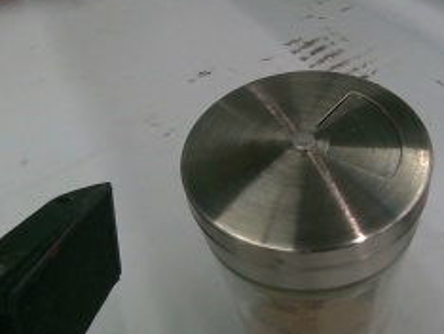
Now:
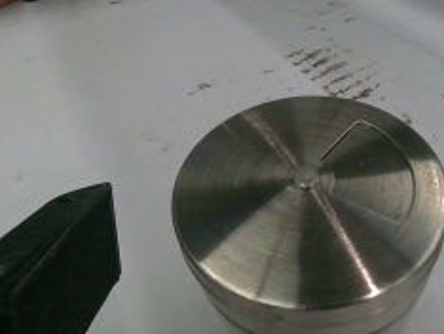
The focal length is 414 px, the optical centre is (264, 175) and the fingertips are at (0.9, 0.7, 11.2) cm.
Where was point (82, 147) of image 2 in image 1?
[86, 132]
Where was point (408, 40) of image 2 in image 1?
[404, 28]
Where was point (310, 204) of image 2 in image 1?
[307, 164]
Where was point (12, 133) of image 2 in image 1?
[17, 120]
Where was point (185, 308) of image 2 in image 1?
[187, 283]
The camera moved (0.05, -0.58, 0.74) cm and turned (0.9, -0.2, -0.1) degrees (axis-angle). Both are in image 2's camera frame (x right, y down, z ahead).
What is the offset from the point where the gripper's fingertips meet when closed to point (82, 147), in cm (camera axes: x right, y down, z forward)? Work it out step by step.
Match in image 1: (86, 132)
Lens distortion: small
Without the rotation = (86, 132) rotated by (-0.9, 0.2, 0.1) degrees = (88, 138)
Disparity in y = 138 - 147 = -9 px, too small to triangulate
Estimated depth ≈ 24.8 cm
Right of the camera = (x - centre x) * depth / focal length = (82 - 264) * 24.8 / 414 = -10.9 cm
Down from the camera = (y - centre y) * depth / focal length = (147 - 175) * 24.8 / 414 = -1.7 cm
Offset = (right, down, depth) - fingertips = (-10.9, -1.7, 24.8) - (0.9, 0.7, 11.2) = (-11.8, -2.4, 13.6) cm
Between the fingers? no
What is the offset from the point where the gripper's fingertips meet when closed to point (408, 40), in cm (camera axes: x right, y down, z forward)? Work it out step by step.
Match in image 1: (404, 28)
Lens distortion: small
Without the rotation = (404, 28) rotated by (-0.9, 0.2, 0.1) degrees = (405, 35)
Disparity in y = 35 - 40 = -5 px, too small to triangulate
Estimated depth ≈ 28.2 cm
Right of the camera = (x - centre x) * depth / focal length = (408 - 264) * 28.2 / 414 = 9.8 cm
Down from the camera = (y - centre y) * depth / focal length = (40 - 175) * 28.2 / 414 = -9.2 cm
Offset = (right, down, depth) - fingertips = (9.8, -9.2, 28.2) - (0.9, 0.7, 11.2) = (8.9, -9.9, 17.0) cm
Between the fingers? no
